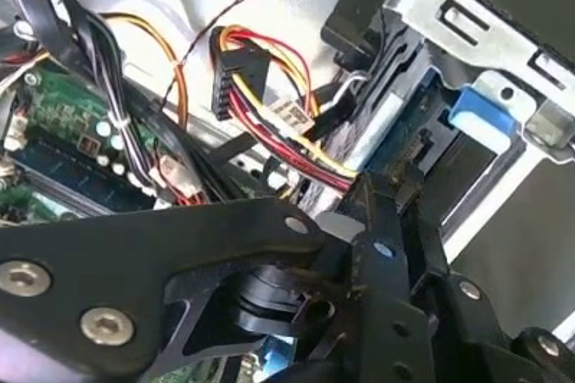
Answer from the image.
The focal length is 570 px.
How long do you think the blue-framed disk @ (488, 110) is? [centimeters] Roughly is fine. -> ~2 cm
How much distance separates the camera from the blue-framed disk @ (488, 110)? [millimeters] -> ~147 mm
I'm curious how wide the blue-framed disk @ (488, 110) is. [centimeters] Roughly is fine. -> ~1 cm
